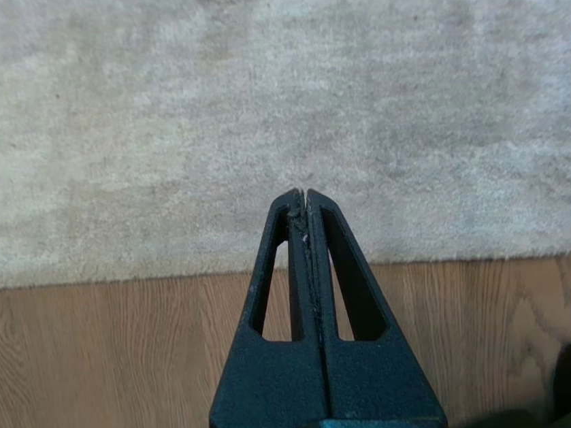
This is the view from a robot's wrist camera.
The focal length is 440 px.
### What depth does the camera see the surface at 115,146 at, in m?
around 0.522 metres

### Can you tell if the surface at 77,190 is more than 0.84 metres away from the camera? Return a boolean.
false

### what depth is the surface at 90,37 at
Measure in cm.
around 50.1 centimetres

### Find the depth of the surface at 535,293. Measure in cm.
around 54.8 centimetres

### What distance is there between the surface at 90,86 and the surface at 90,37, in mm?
around 55 millimetres

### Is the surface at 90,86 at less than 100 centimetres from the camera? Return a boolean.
true

